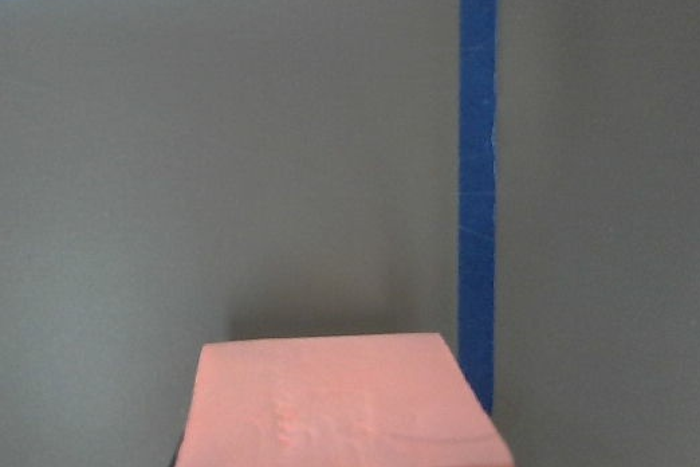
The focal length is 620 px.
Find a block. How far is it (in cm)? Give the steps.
Pixel: (327, 446)
Edges: (181, 444), (504, 444)
Apparent size = 504 - 181 = 323 px
Physical size ≈ 6.3 cm
Distance from the camera = focal length × physical size / apparent size = 620 × 6.3 / 323 = 12.1 cm
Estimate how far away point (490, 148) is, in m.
0.168
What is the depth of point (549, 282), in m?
0.171
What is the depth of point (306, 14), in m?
0.167
